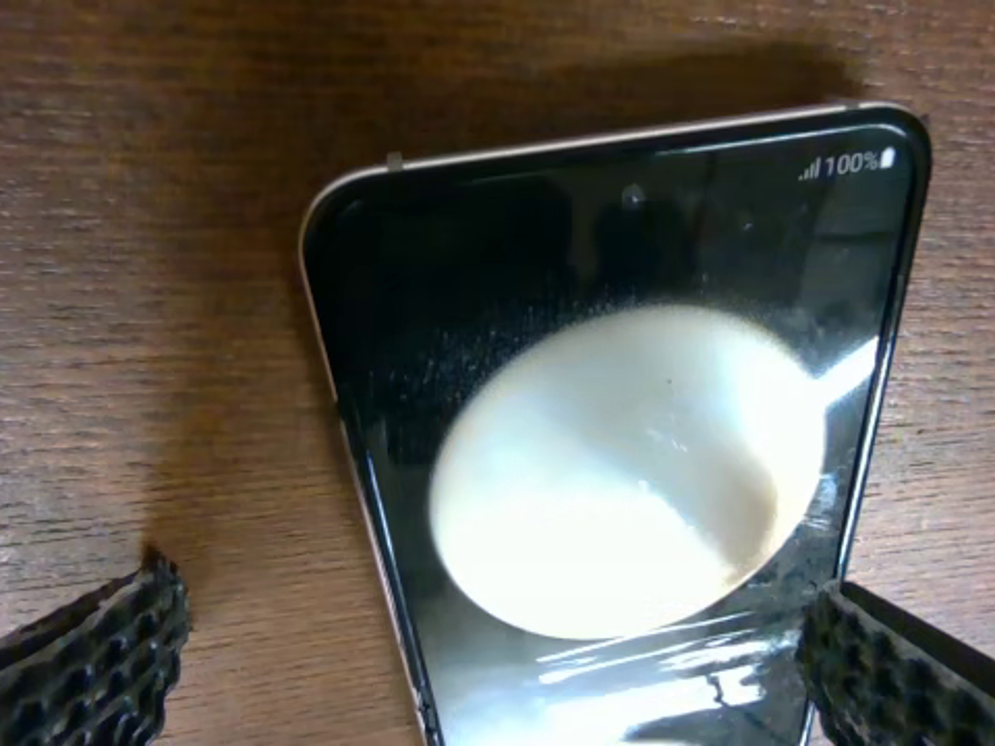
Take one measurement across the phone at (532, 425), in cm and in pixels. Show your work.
Physical size ≈ 7.6 cm
Opposite edges: (342, 427), (874, 423)
Size in the image = √((874 − 342)² + (427 − 423)²) = 532 px
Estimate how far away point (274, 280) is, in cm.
7.9
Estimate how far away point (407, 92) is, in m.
0.072
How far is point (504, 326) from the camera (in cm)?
8.2
